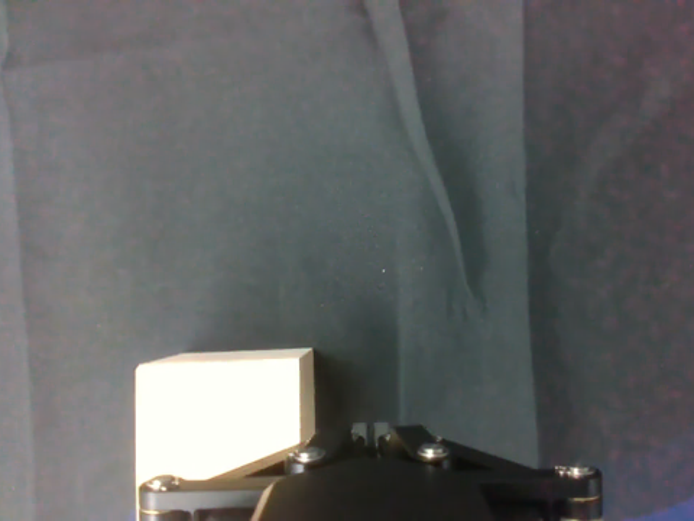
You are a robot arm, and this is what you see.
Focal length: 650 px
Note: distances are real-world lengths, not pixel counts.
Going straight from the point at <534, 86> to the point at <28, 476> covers 29.3 centimeters.
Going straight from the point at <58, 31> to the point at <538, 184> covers 23.9 centimeters.
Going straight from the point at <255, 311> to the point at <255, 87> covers 10.6 centimeters.
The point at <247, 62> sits 31.3 centimeters from the camera.
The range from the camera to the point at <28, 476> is 30.3 centimeters.
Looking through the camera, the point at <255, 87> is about 31.2 centimeters away.
